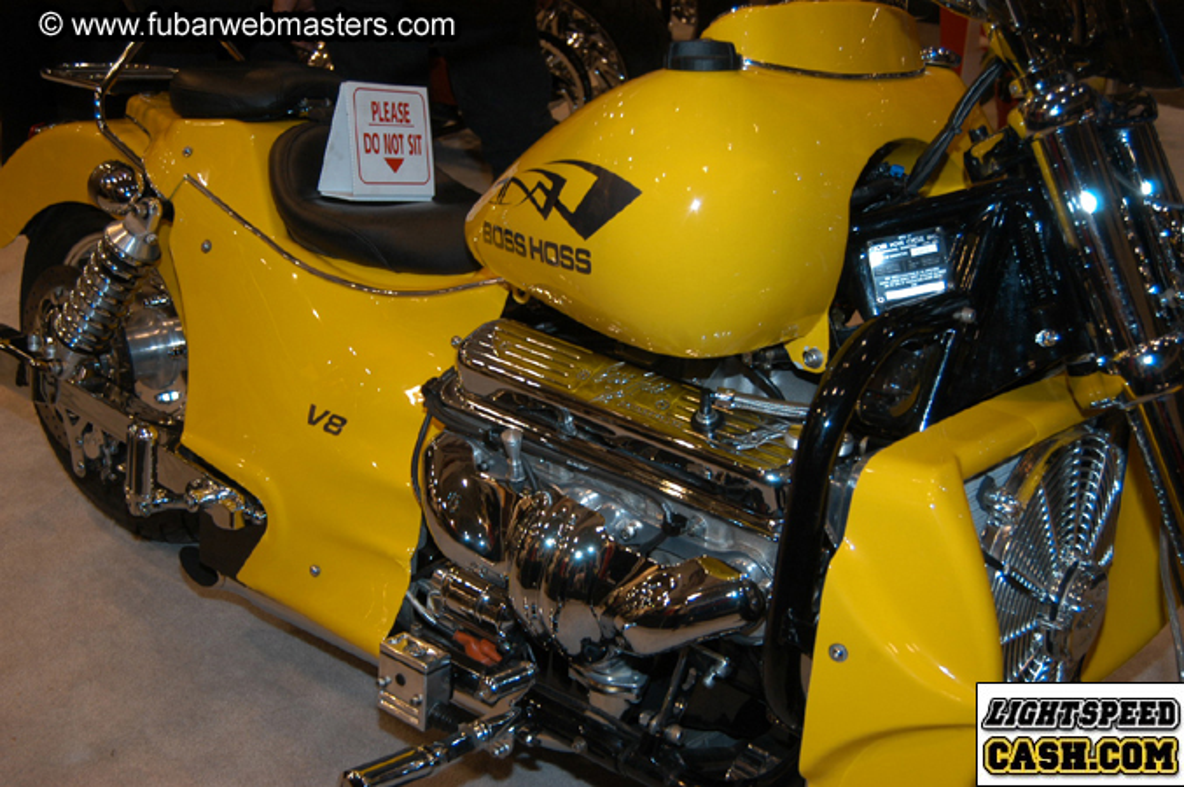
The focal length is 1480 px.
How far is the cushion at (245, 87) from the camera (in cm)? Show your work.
Edge pixels: (169, 91), (337, 91)
Physical span ≈ 26.0 cm
Apparent span = 337 − 169 = 168 px
Depth = focal length × physical span ÷ apparent span = 1480 × 26.0 ÷ 168 = 229.0 cm
